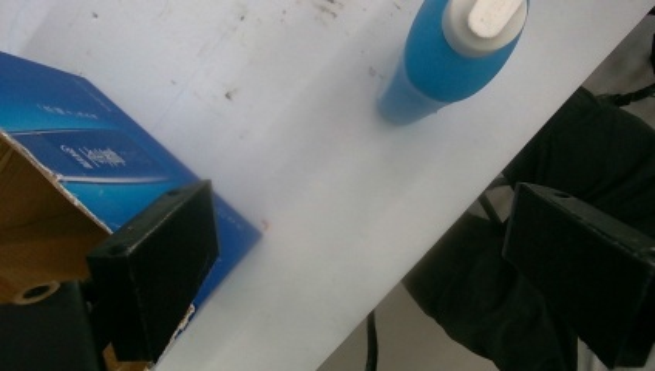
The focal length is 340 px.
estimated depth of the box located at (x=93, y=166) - 22.4 cm
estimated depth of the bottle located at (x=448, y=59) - 16.1 cm
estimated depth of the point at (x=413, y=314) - 95.3 cm
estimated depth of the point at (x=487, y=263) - 45.8 cm
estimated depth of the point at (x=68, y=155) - 21.5 cm
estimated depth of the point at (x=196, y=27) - 33.0 cm
